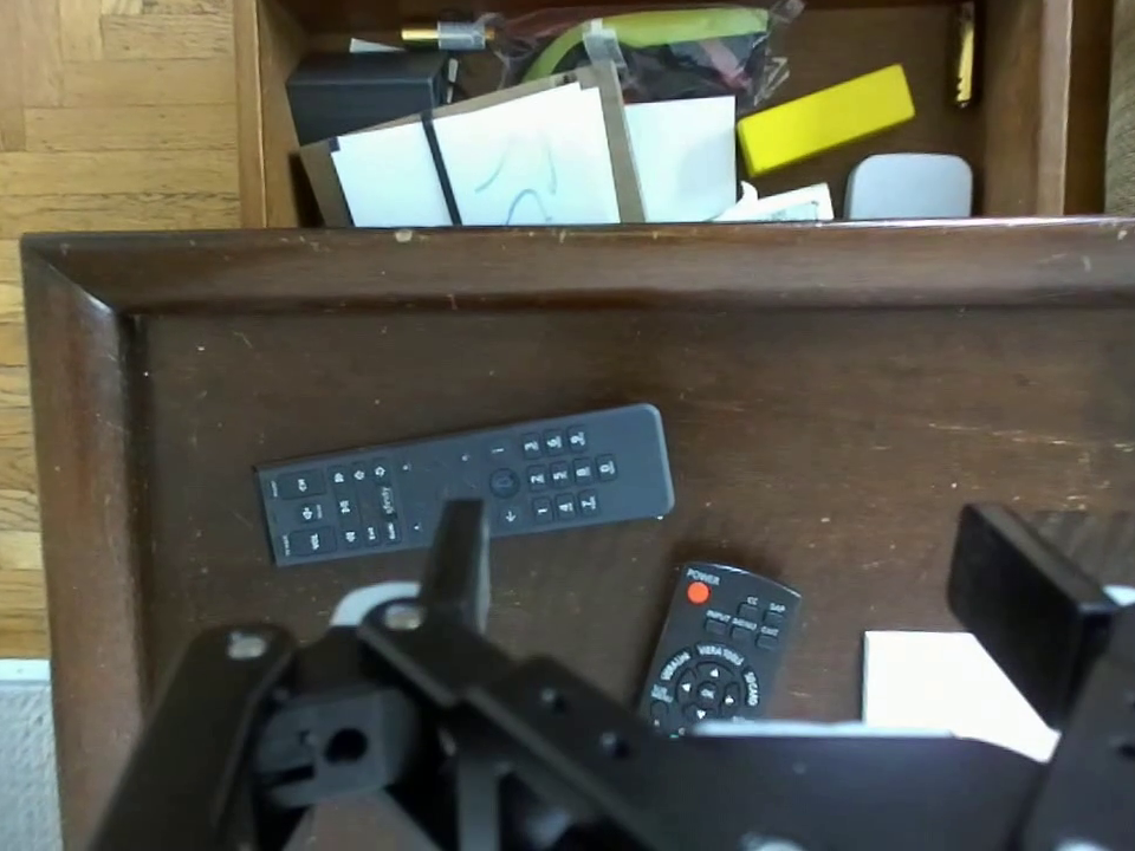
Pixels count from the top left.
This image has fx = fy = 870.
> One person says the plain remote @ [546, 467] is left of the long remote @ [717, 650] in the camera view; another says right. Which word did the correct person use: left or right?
Left
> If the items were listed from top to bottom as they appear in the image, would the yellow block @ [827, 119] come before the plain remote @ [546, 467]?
Yes
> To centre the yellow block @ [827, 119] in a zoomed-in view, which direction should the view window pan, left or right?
Right
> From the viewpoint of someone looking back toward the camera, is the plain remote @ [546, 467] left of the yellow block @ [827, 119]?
No
